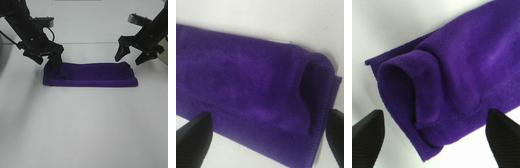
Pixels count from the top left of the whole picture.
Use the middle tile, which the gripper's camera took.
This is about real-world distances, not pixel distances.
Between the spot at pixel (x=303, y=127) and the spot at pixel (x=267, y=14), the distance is 118 mm.
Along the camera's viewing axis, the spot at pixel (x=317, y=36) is 160 mm out.
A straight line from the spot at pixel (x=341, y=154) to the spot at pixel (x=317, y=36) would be 103 mm long.
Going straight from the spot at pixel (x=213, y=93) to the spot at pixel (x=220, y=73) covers 26 mm.
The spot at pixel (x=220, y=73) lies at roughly 205 mm from the camera.
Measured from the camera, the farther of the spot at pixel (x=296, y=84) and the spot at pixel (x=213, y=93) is the spot at pixel (x=213, y=93).
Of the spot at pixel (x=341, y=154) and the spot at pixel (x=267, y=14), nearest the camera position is the spot at pixel (x=341, y=154).
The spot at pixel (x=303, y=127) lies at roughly 170 mm from the camera.
